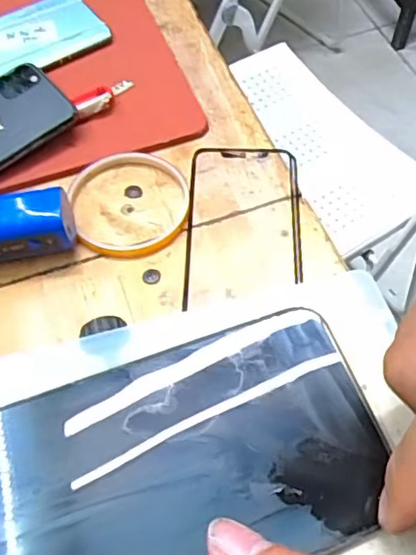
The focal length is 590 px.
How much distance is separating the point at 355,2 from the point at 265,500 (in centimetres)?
167.3

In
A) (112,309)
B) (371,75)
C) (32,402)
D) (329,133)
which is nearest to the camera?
(32,402)

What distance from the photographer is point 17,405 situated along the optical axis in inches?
7.56

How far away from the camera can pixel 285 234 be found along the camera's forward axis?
0.40 meters

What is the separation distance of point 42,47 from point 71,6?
0.05 meters

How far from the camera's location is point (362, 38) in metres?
1.54

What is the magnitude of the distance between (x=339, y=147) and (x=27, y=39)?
0.48m

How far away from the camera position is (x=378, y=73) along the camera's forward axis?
4.876ft

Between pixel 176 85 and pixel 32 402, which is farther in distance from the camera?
pixel 176 85

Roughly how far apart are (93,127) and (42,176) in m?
0.06

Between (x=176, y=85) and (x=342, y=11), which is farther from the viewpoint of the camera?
(x=342, y=11)

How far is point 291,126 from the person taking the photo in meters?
0.85

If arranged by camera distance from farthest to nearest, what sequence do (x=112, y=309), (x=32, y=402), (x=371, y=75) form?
(x=371, y=75) → (x=112, y=309) → (x=32, y=402)

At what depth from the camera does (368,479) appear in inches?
7.06

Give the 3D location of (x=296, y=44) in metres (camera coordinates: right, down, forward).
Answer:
(0.226, -0.594, 1.511)

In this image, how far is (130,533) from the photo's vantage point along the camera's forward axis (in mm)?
172

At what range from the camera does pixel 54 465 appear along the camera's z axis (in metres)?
0.18

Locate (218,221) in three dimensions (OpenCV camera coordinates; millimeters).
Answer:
(7, -38, 403)

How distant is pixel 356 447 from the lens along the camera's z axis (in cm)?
18.5

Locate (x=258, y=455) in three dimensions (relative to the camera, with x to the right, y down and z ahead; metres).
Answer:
(0.016, 0.055, 0.184)

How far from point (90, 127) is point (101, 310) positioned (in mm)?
145

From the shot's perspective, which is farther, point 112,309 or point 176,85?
point 176,85

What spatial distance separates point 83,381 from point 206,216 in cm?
22.6
